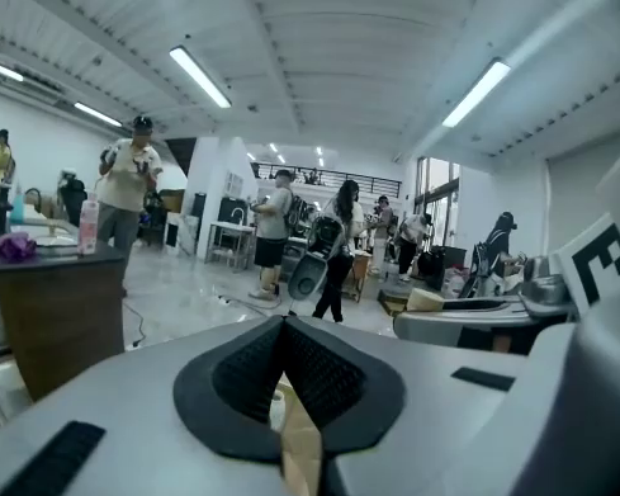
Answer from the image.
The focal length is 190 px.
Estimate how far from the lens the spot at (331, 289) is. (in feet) 6.1 ft
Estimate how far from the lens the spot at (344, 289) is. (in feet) 10.3 ft
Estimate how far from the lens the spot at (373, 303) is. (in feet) 9.7 ft
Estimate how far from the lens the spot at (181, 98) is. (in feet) 7.0 ft
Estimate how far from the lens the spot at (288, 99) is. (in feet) 7.0 ft
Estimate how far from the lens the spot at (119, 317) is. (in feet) 1.8 ft
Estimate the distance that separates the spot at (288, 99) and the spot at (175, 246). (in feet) 10.0 ft
